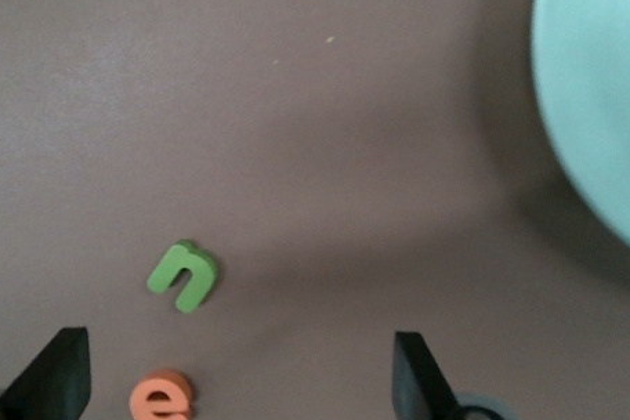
in-plane offset from the gripper axis to the green plate near [626, 15] = 14.4 centimeters to the right / 10.6 centimeters up.
the green plate near [626, 15] forward separation from the jaw tips along the tool axis = 5.1 centimeters.
